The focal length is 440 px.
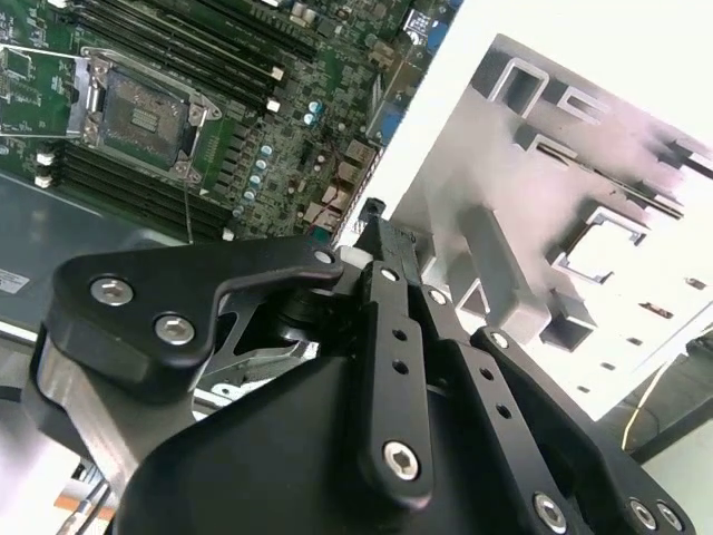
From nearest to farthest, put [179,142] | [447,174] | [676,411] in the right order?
[179,142]
[447,174]
[676,411]

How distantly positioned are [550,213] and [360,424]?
0.353 m

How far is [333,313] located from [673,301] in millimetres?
441

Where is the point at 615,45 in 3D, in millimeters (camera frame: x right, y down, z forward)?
(184, -155, 309)

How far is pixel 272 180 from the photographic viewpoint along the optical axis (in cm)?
35.3

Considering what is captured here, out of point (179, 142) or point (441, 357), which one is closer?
point (441, 357)

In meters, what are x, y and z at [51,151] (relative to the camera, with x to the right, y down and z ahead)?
(-0.233, -0.087, 0.335)

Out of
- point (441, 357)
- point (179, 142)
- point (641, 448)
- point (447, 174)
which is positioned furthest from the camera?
point (641, 448)

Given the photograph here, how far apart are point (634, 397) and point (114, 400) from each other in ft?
6.351

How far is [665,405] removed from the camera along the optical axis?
1.639m

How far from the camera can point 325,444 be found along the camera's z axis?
0.232 ft

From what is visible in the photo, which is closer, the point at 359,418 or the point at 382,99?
the point at 359,418

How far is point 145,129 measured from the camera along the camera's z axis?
1.091ft

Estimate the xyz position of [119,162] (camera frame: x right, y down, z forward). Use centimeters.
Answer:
(-18.7, -8.1, 34.8)

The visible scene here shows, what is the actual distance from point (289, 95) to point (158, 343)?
11.04 inches

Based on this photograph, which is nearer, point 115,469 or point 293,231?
point 115,469

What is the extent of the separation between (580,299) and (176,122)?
1.265 ft

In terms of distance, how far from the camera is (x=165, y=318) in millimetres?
75

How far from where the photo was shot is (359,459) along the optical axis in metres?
0.063

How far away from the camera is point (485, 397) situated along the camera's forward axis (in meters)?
0.088

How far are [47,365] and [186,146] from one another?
0.295m

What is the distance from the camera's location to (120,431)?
0.214ft

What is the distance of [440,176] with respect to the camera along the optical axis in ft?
1.185
